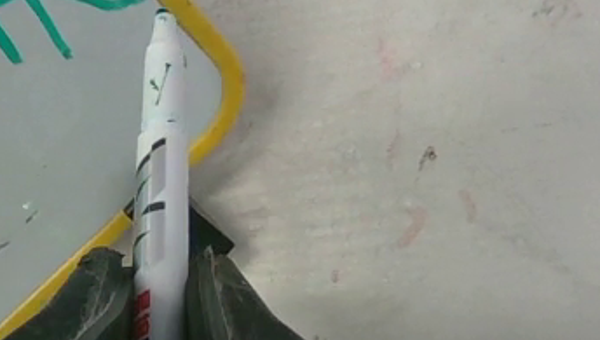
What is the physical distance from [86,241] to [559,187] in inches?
4.86

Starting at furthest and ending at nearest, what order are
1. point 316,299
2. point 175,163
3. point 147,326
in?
point 316,299, point 175,163, point 147,326

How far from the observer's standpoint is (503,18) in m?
0.220

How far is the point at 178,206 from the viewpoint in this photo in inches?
5.06

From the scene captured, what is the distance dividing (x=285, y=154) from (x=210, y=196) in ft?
0.082

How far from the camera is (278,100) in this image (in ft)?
0.739

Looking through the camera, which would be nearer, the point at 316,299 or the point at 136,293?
the point at 136,293

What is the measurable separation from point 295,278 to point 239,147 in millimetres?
41

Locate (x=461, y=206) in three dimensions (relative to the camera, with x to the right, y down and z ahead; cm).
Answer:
(4.2, 1.0, 21.3)

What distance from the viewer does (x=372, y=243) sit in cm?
21.5

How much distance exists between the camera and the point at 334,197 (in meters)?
0.218

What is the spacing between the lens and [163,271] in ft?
0.386

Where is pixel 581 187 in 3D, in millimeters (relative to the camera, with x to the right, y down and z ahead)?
(71, 5, 210)

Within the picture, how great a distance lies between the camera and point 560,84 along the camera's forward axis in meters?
0.215

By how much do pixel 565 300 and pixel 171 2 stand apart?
12.7 centimetres

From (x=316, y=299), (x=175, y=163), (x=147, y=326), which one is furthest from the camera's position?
(x=316, y=299)

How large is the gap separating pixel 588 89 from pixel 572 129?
1.1 centimetres

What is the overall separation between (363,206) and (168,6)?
9.0cm

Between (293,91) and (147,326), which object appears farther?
(293,91)

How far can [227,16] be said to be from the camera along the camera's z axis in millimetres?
231

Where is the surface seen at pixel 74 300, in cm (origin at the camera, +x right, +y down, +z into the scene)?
(-3.3, 1.9, 10.6)

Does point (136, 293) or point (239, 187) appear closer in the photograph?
point (136, 293)

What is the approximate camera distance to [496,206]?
8.35 inches
